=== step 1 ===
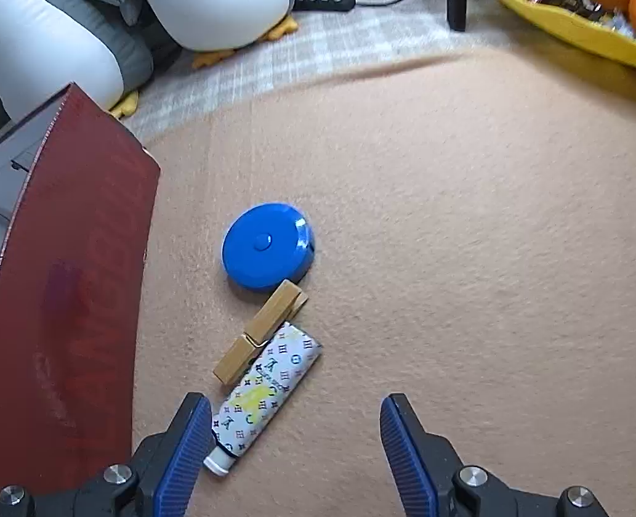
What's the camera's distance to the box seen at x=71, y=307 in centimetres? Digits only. 16.4
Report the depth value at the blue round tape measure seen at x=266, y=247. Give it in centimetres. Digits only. 19.7
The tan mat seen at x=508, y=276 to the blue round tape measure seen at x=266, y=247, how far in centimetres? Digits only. 12.4
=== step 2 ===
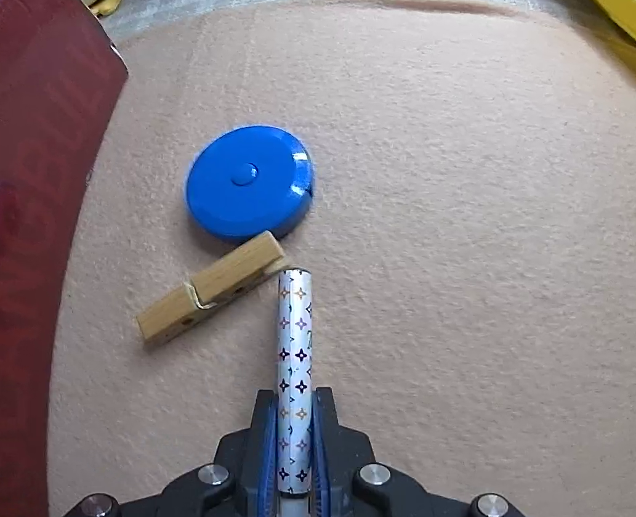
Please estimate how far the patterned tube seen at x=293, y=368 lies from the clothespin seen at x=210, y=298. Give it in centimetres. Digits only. 3.9
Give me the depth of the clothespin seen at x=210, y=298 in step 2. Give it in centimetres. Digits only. 12.7
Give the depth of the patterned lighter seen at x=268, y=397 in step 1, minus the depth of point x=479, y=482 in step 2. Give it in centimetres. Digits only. 5.8
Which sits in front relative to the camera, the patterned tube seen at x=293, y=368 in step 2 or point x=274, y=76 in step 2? patterned tube seen at x=293, y=368 in step 2
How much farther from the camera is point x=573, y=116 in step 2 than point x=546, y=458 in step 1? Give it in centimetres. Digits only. 2.2
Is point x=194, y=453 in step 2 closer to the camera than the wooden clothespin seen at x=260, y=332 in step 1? yes
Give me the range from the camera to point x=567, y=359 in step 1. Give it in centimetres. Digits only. 14.5
